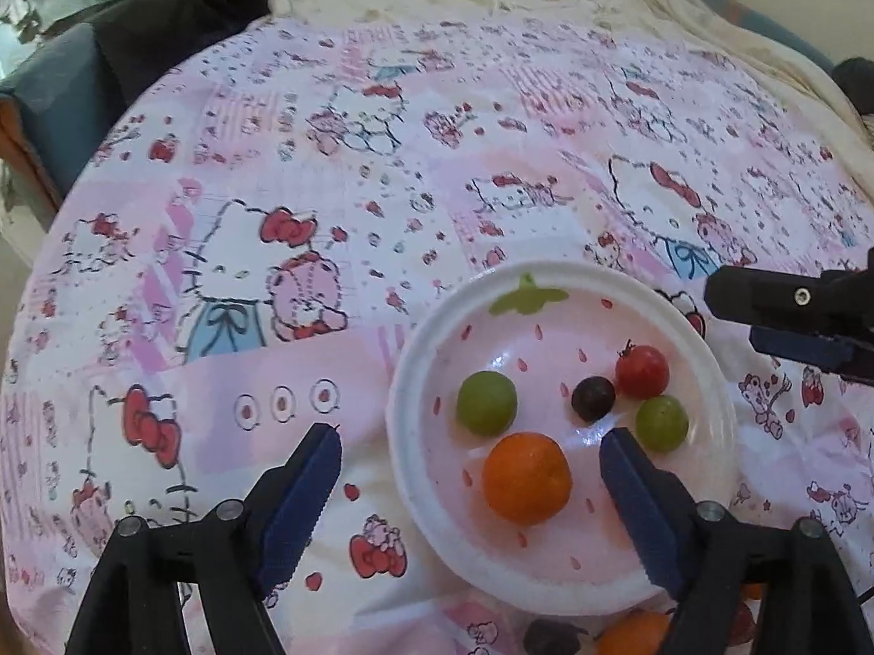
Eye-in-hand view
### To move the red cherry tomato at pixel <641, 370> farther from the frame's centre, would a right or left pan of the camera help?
left

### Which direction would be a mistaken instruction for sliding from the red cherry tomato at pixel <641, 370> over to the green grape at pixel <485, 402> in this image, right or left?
right

